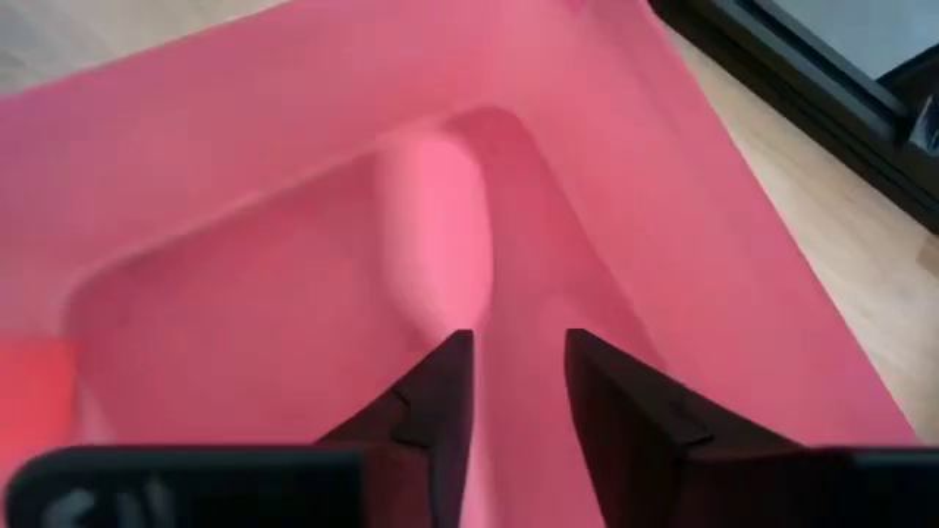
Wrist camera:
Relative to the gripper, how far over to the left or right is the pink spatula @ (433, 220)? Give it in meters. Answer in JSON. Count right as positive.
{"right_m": -0.024}

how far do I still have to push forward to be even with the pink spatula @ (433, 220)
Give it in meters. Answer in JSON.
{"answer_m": 0.059}

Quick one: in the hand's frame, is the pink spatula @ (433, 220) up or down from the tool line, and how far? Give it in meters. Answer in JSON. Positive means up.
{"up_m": 0.014}

